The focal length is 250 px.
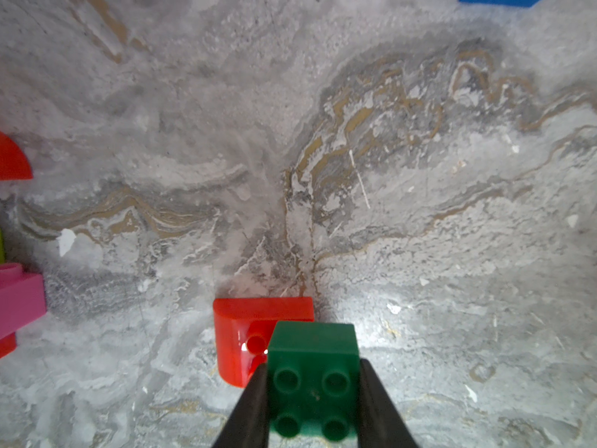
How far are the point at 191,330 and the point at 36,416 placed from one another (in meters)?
0.095

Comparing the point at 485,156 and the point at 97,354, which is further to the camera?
the point at 97,354

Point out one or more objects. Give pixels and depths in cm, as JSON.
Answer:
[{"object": "rounded red brick", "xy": [238, 329], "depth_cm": 10.7}, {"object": "dark green brick", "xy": [313, 339], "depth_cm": 8.8}]

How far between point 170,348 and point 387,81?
0.154 metres

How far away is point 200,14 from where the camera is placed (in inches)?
3.99

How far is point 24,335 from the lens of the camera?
0.127 metres

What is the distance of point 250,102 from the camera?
0.107 m

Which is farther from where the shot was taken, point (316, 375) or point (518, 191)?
point (518, 191)

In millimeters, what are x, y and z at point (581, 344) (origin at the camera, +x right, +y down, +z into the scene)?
(154, 61, 125)

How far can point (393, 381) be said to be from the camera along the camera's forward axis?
0.427 feet

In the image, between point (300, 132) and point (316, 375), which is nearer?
point (316, 375)

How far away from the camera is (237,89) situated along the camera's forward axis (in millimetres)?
106

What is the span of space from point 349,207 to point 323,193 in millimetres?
14

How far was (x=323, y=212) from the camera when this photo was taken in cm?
11.5

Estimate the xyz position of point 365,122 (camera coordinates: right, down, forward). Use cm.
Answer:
(2.9, -4.1, 10.7)

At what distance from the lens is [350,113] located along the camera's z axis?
10.7 centimetres

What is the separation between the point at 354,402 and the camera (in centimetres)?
8.1

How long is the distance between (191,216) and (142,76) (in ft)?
0.182
